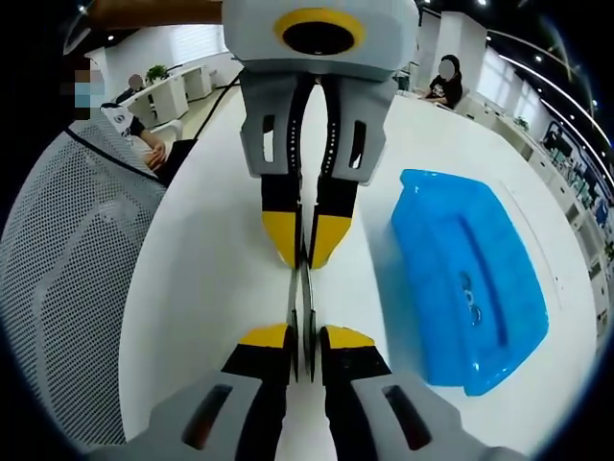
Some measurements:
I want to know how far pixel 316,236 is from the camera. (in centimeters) 12.6 cm
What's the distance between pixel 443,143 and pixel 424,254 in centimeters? 33.6 cm
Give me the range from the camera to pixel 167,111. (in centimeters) 216.5 cm
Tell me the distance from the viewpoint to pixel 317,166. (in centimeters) 22.7 cm
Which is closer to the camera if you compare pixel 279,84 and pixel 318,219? pixel 279,84
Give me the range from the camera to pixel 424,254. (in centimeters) 12.4 cm
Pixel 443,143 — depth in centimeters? 31.5 cm
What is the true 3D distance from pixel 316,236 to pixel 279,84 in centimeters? 9.3 cm
